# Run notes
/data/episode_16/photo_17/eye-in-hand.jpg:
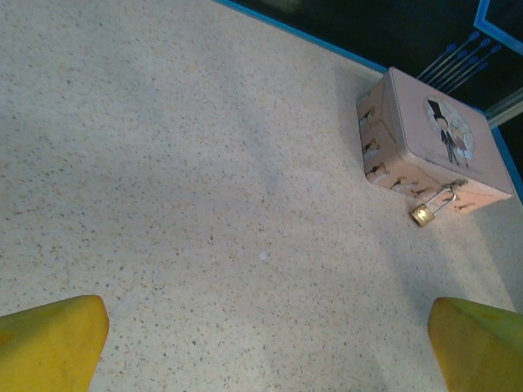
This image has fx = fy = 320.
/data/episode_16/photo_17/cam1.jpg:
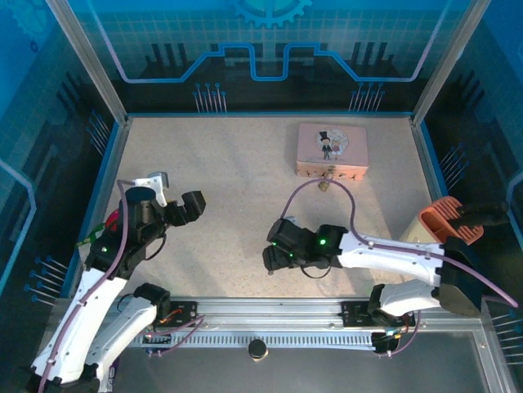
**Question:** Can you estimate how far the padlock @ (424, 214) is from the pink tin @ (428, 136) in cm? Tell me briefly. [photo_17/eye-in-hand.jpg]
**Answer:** 12.0 cm

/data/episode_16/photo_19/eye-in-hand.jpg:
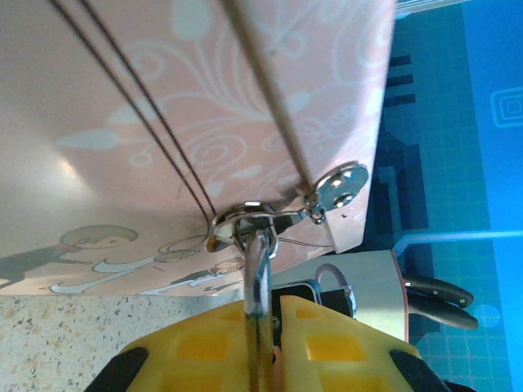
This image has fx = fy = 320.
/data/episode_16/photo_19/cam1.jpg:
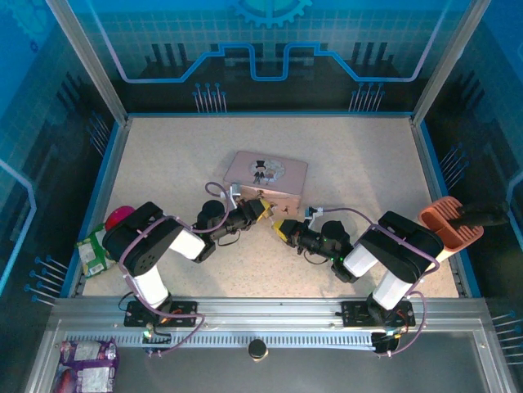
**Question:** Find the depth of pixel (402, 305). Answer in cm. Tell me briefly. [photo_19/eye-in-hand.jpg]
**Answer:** The depth is 44.5 cm.

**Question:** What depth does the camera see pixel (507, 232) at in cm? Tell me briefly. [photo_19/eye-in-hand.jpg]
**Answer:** 60.9 cm, roughly.

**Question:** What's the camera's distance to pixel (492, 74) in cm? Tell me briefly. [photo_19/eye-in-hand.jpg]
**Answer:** Maybe 63.4 cm.

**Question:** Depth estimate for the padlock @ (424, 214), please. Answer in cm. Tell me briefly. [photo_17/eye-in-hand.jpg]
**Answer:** I'd estimate 50.7 cm.

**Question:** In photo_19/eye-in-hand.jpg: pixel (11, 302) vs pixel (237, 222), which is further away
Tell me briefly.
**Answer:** Pixel (11, 302) is the more distant one.

